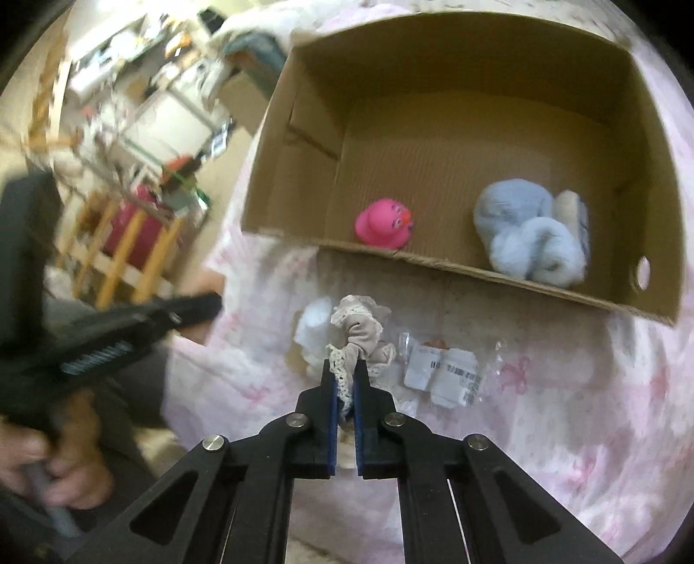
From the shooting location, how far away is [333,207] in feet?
0.830

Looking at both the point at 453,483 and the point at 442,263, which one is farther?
the point at 442,263

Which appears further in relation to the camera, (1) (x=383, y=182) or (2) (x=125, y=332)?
(1) (x=383, y=182)

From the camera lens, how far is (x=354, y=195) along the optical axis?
0.242 metres

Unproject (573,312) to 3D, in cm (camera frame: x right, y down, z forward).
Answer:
(15.2, 0.8, 12.9)

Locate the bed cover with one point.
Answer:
(564, 434)

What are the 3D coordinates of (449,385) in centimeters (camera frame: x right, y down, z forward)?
(6.4, 5.1, 14.9)

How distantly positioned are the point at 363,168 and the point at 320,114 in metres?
0.070

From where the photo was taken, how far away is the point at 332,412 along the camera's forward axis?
8.3 centimetres

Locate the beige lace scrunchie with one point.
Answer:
(362, 336)

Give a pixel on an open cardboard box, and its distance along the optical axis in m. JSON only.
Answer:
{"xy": [434, 139], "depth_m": 0.199}

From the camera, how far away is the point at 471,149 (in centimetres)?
18.2

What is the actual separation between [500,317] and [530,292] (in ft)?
0.095

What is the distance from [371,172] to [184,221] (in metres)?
1.487

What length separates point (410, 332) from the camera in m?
0.181

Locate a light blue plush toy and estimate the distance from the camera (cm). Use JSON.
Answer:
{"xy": [529, 234], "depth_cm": 12.5}

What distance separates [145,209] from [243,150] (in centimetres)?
82.9

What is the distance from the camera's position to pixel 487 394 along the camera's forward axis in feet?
0.478

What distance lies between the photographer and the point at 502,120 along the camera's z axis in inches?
6.45

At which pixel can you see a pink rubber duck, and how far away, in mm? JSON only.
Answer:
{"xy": [384, 224], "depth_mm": 189}

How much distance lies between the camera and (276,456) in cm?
6.0

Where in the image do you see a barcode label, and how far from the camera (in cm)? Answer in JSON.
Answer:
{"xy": [447, 378], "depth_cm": 15.2}
